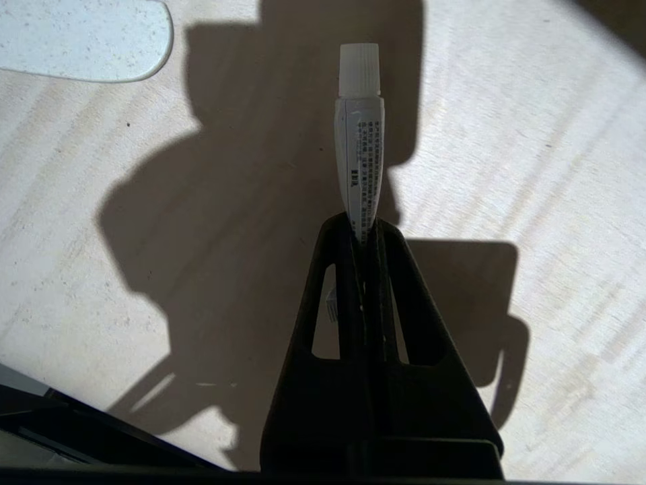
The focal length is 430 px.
The camera is separated from the point at [265, 285] by 14.3 cm.
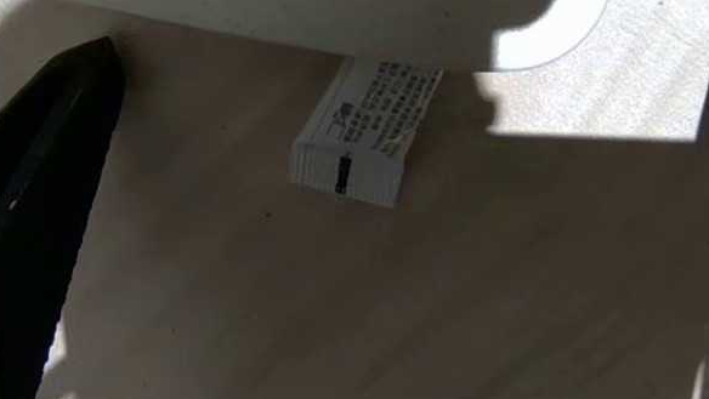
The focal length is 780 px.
The camera is separated from the small white tube at [366, 126] by 11.9 cm.
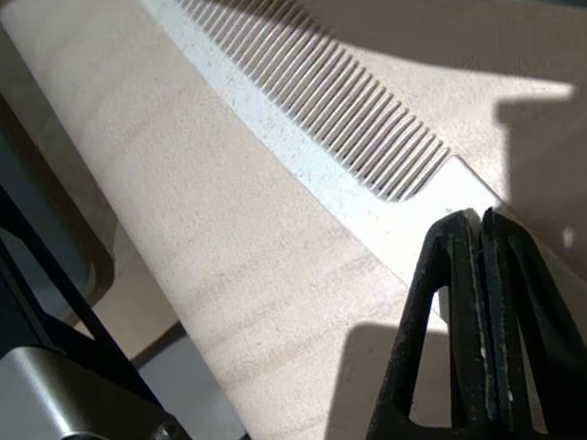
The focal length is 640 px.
The camera is separated from the point at [247, 89] by 14.9 cm.
